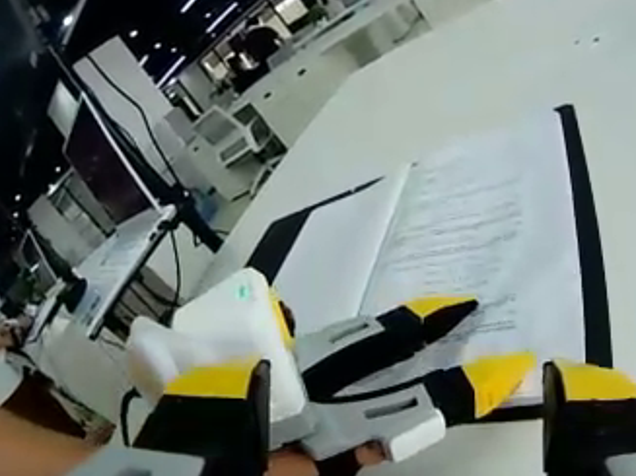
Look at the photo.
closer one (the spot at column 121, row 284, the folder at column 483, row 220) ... The folder at column 483, row 220
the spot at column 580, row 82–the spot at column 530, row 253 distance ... 25.6 centimetres
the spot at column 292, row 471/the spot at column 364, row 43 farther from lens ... The spot at column 364, row 43
